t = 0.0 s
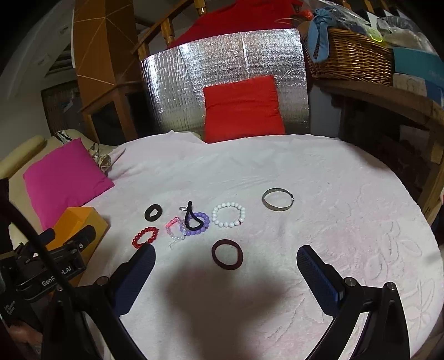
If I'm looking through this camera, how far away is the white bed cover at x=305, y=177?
37.0 centimeters
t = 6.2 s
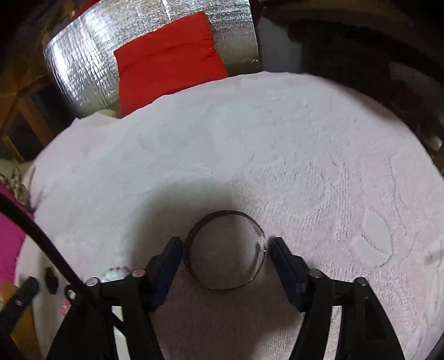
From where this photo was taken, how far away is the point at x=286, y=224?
11.1 centimeters
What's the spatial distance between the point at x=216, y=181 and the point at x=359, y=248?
12.6 centimeters
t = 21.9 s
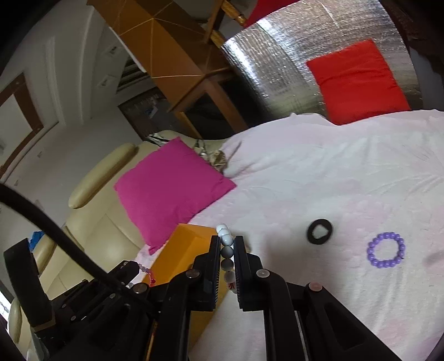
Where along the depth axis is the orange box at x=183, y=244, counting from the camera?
41.9 centimeters
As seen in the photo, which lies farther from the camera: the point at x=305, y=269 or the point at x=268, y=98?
the point at x=268, y=98
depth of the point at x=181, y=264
39.5 centimeters
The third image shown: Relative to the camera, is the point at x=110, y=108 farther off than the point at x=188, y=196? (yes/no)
yes
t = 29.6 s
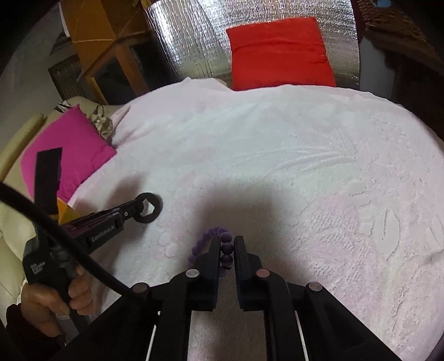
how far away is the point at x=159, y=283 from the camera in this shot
15.4 centimeters
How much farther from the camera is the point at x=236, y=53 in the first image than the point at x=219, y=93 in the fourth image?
26.2 centimeters
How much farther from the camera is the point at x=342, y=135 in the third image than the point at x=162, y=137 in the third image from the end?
18.3 centimeters
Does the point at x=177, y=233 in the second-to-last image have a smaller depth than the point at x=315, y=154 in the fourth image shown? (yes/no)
no
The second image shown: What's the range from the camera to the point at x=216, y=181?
14.5 centimeters
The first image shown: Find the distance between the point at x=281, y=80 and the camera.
75.6 centimeters
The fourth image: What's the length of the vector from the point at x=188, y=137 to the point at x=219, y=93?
22.0 centimeters
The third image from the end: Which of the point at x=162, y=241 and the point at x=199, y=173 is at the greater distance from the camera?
the point at x=199, y=173
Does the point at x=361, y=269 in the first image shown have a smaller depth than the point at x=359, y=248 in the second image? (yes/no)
no
